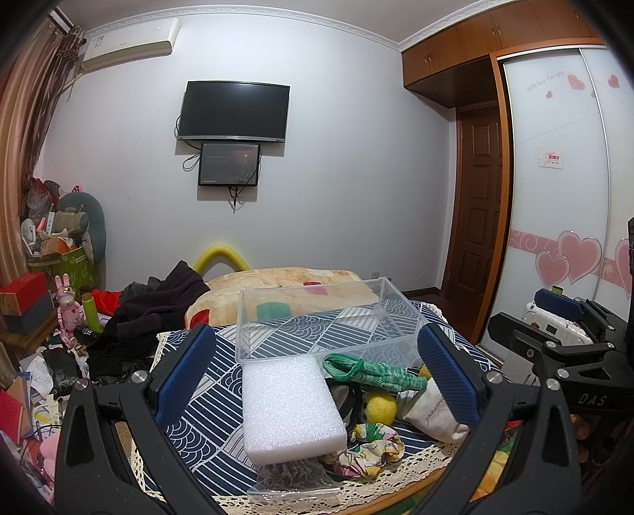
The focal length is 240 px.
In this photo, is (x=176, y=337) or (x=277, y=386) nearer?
(x=277, y=386)

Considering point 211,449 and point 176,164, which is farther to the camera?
point 176,164

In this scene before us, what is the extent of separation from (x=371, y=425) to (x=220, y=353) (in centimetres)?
24.0

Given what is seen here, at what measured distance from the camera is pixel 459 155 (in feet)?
6.523

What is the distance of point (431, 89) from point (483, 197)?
1.091 m

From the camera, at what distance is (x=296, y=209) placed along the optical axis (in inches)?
67.37

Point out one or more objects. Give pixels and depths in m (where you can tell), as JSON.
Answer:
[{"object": "clear box", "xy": [317, 313]}, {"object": "foam block", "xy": [291, 408], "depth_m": 0.172}]

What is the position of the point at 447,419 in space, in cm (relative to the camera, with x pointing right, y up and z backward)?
(13.2, -16.7, -18.2)

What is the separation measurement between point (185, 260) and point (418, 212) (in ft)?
6.526

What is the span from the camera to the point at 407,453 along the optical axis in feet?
0.601

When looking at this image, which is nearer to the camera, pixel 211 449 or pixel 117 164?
pixel 211 449

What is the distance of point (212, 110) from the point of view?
126.9cm

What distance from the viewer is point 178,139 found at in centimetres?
125.7

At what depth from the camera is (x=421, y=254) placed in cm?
223.7

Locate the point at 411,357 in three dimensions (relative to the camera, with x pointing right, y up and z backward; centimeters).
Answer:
(13.1, -14.3, -30.5)

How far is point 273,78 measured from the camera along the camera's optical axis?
4.564 feet

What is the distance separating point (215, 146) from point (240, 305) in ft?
4.512

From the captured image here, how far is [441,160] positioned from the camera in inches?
81.33
